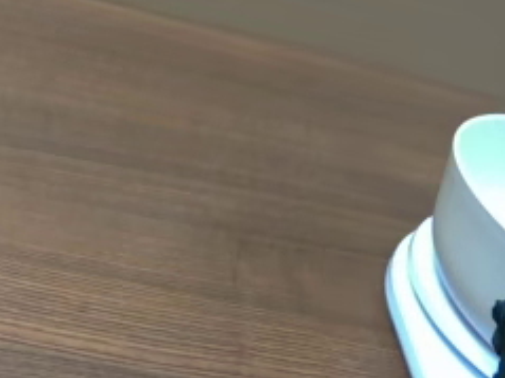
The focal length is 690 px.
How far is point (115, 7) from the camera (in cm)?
61.0
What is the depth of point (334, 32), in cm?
63.7
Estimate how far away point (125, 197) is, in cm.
39.0
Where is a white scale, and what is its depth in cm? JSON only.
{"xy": [451, 355], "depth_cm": 31.5}
